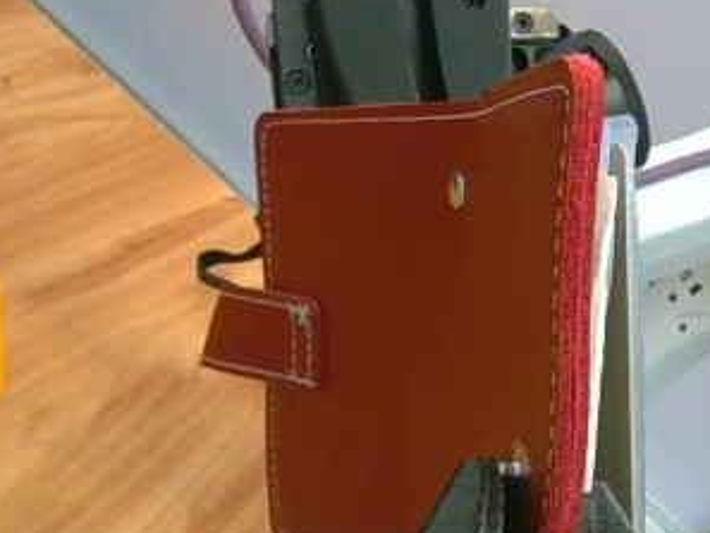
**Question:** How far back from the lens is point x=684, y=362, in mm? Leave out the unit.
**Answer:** 575

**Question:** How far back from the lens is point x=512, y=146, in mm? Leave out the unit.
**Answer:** 130

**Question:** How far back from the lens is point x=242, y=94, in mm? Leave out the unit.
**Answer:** 1007

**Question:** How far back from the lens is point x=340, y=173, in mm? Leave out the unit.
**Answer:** 176

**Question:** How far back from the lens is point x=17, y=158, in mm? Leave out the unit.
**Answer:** 825

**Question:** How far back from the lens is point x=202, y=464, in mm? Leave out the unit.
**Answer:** 709

